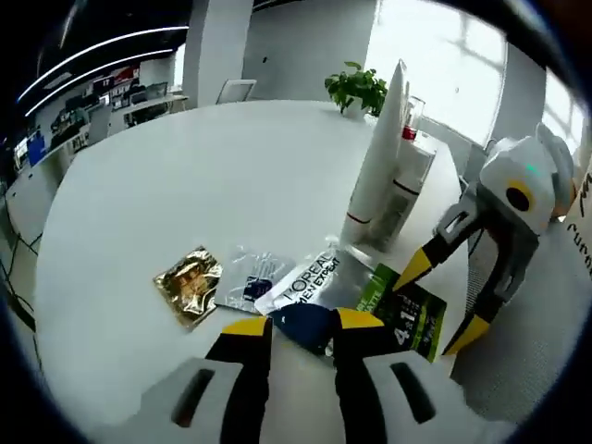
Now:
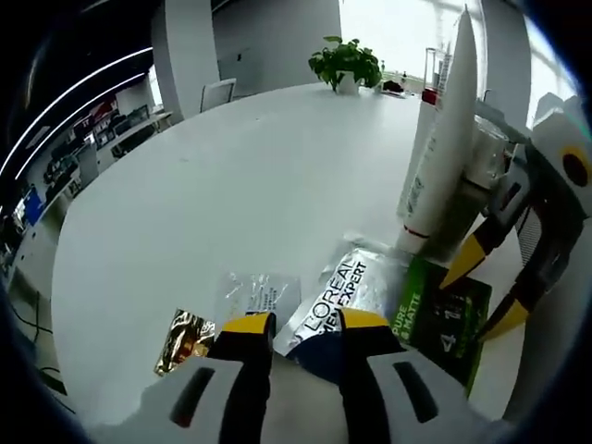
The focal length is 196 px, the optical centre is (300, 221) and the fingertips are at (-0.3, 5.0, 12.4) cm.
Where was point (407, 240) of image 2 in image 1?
[350, 225]
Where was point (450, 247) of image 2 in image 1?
[386, 238]
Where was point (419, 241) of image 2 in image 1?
[359, 227]
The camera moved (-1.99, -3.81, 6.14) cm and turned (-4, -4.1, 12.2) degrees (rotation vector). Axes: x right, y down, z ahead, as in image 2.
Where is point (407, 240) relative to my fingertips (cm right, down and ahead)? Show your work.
Same point in image 1: (350, 225)
Lens distortion: too large to triangulate
Depth by eye ≈ 13.7 cm
Right of the camera ≈ 8.4 cm
Down from the camera ≈ 1.5 cm
From the fingertips = (right, down, depth) - fingertips = (8.4, 1.5, 13.7) - (-0.3, 5.0, 12.4) = (8.7, -3.5, 1.3) cm
Between the fingers? no
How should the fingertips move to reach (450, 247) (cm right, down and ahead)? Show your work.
Same point in image 1: (386, 238)
Lens distortion: too large to triangulate
Depth by eye ≈ 13.0 cm
Right of the camera ≈ 12.8 cm
Down from the camera ≈ 2.2 cm
From the fingertips = (right, down, depth) - fingertips = (12.8, 2.2, 13.0) - (-0.3, 5.0, 12.4) = (13.1, -2.8, 0.6) cm
Between the fingers? no
